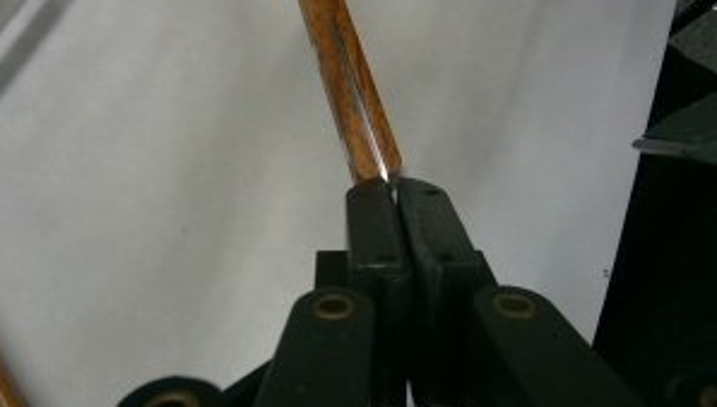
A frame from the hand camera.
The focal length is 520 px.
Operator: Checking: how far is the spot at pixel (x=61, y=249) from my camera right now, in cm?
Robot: 15.8 cm
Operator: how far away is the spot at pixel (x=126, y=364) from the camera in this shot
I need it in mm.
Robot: 154 mm
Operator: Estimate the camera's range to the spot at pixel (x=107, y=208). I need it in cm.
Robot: 16.3 cm
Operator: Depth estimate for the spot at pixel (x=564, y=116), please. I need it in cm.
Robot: 20.6 cm
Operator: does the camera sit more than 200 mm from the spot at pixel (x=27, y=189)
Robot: nope
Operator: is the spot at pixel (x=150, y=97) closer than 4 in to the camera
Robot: nope
